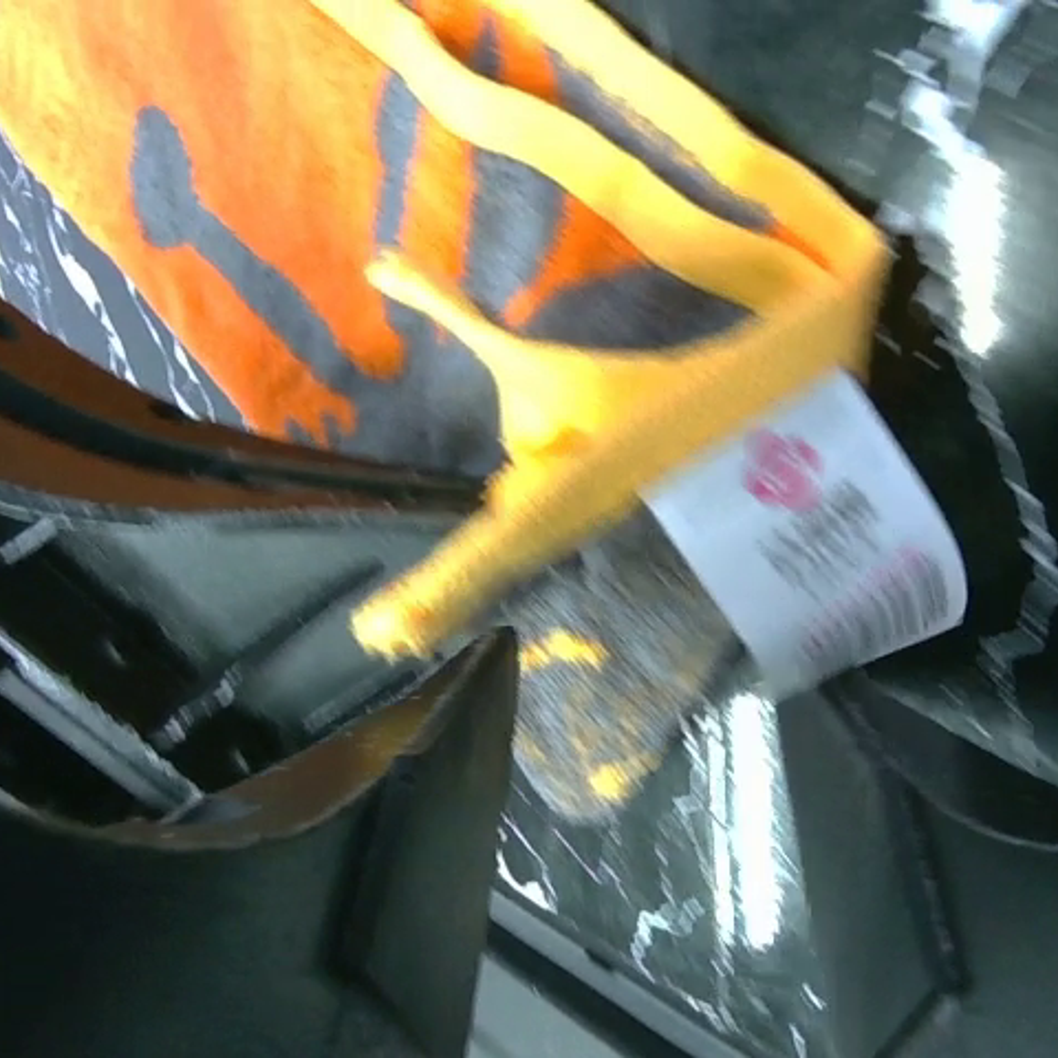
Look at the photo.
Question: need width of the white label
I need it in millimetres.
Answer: about 30 millimetres

